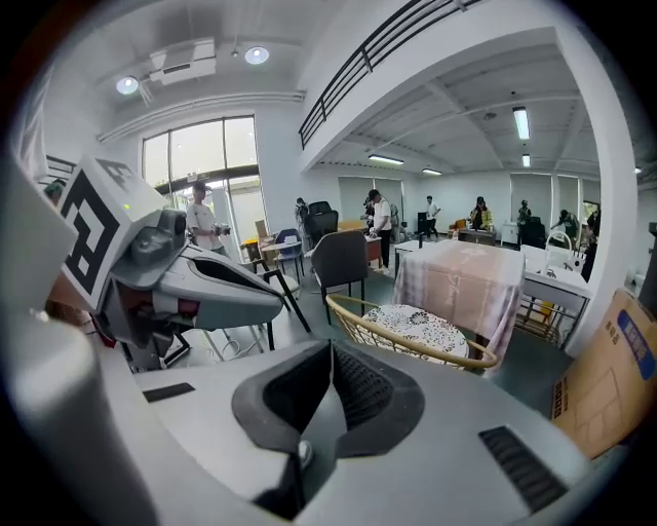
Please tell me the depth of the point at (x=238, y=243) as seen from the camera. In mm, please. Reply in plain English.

The point at (x=238, y=243) appears at a camera distance of 4082 mm.

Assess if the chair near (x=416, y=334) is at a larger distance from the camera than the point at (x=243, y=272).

Yes

